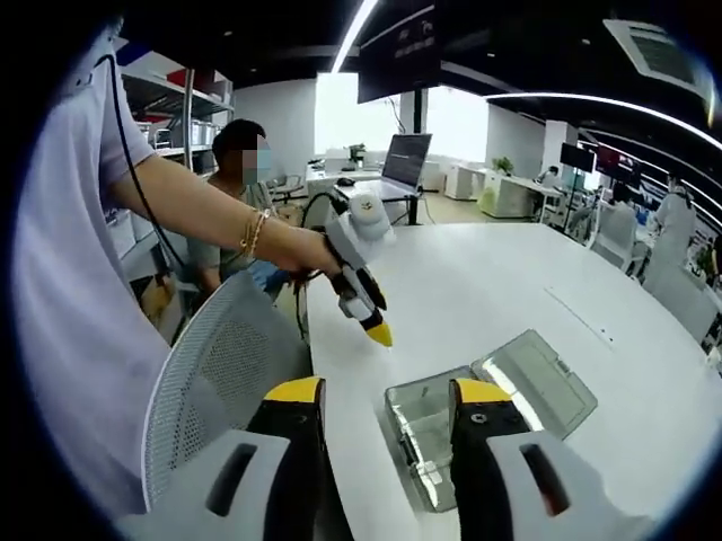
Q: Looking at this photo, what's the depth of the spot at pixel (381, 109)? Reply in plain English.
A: The z-distance from the camera to the spot at pixel (381, 109) is 370.6 cm.
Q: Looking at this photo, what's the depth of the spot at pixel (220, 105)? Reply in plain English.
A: The z-distance from the camera to the spot at pixel (220, 105) is 157.7 cm.
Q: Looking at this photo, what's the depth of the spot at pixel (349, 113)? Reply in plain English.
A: The z-distance from the camera to the spot at pixel (349, 113) is 361.1 cm.
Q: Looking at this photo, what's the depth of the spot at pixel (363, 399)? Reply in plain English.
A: The z-distance from the camera to the spot at pixel (363, 399) is 28.4 cm.
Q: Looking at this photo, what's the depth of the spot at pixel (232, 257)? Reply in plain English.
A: The z-distance from the camera to the spot at pixel (232, 257) is 86.1 cm.
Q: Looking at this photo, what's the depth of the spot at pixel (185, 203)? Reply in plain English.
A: The z-distance from the camera to the spot at pixel (185, 203) is 18.4 cm.
